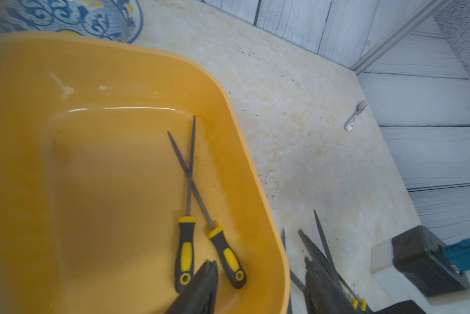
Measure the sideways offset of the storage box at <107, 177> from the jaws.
Left 13.1 centimetres.
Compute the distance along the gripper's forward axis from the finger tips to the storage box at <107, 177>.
7.3 centimetres.
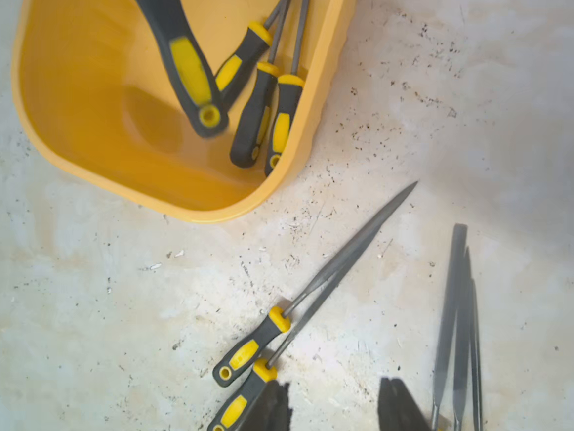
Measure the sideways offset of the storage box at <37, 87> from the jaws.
Left 17.1 centimetres.
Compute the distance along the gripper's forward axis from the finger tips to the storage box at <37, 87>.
12.9 centimetres.
